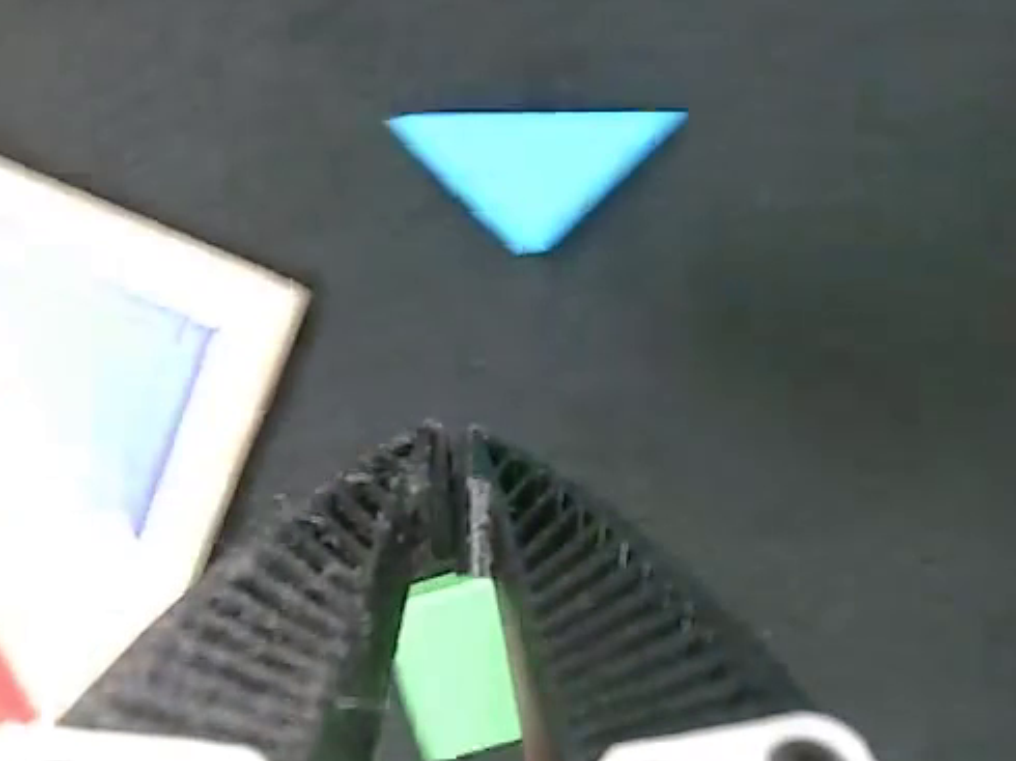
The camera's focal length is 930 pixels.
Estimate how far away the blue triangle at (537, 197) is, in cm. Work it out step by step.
True span ≈ 2.4 cm
Opposite edges: (536, 113), (538, 252)
Span in pixels = √((538 - 536)² + (252 - 113)²) = 139 px
Distance = focal length × true span / span in pixels = 930 × 2.4 / 139 = 16.1 cm
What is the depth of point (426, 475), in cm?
12.0
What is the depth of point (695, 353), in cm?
17.7
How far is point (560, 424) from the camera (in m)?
0.179
